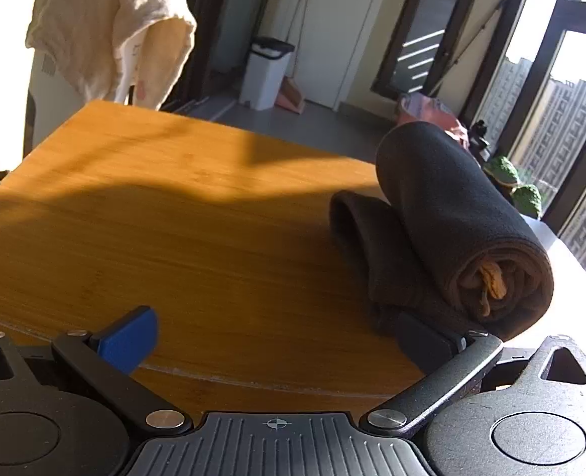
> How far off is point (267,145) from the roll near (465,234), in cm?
My estimate is 22.4 cm.
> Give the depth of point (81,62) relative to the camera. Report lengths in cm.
It's roughly 31.9 cm from the lens.
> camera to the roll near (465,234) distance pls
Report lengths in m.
Estimated at 0.167 m.
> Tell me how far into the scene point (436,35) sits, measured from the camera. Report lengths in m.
Its depth is about 2.129 m.
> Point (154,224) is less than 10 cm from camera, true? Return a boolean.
False
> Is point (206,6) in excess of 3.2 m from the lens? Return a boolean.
False
